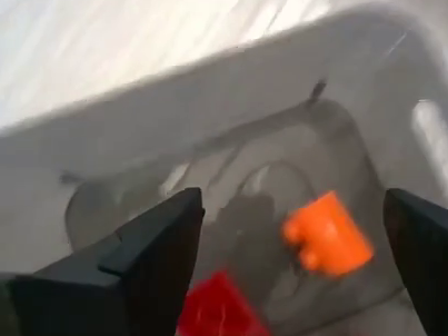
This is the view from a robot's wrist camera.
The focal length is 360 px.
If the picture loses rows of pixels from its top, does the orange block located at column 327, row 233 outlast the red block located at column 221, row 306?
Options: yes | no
no

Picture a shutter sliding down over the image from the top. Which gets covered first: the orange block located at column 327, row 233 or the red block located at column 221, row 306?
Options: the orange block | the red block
the orange block

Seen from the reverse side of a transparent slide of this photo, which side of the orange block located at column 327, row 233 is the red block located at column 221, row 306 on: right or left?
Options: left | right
right

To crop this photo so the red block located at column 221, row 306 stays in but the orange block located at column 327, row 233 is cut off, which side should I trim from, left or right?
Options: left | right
right

